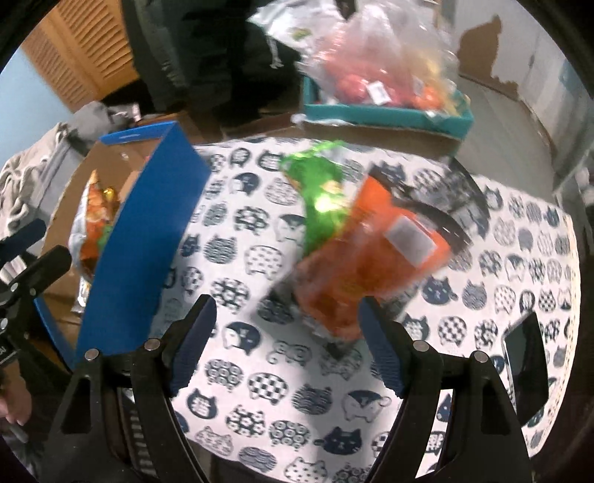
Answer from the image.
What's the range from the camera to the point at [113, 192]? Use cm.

28.2 cm.

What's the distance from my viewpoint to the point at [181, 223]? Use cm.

28.2 cm.

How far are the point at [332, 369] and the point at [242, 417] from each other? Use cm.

10.9 cm.

